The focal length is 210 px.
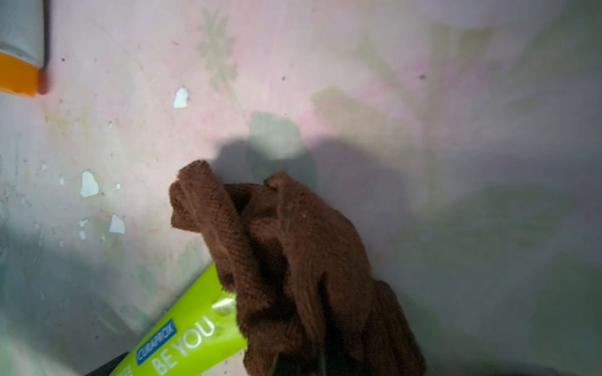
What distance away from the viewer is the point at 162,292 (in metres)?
0.138

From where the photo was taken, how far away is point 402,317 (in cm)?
8.6

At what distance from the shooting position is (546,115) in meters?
0.069

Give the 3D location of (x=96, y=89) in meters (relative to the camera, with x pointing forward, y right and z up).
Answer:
(0.139, -0.136, 0.064)

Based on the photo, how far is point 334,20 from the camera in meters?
0.087

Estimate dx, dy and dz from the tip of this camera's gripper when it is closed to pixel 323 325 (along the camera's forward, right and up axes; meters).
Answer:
(-0.030, 0.006, 0.013)

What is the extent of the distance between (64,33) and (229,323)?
0.209m

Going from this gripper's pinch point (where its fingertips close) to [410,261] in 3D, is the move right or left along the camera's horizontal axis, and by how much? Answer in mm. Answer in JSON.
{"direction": "right", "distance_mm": 44}

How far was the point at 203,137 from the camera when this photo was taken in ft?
0.377

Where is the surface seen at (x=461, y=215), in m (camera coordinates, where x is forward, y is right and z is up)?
(0.079, 0.060, -0.008)

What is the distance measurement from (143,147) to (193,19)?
0.244ft

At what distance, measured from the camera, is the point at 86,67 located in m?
0.141

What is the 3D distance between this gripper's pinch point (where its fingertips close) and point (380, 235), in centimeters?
4.7

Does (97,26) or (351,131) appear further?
(97,26)

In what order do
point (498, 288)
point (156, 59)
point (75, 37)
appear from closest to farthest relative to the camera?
1. point (498, 288)
2. point (156, 59)
3. point (75, 37)

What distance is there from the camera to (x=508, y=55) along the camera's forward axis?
7.1 cm

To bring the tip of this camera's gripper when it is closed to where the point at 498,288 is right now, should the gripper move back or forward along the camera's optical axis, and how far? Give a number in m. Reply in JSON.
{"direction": "back", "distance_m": 0.017}

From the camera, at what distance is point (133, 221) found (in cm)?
14.0

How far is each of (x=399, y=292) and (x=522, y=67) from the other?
8.7cm

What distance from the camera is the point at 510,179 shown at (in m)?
0.073

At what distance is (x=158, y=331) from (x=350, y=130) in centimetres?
14.1

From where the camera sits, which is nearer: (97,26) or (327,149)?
(327,149)

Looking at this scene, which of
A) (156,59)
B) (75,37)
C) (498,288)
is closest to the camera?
(498,288)

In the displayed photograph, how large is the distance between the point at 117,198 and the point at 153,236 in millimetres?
39

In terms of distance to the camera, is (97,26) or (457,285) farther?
(97,26)

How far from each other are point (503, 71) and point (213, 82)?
12.1cm

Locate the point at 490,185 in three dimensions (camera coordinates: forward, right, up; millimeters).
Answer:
(76, 67, 3)
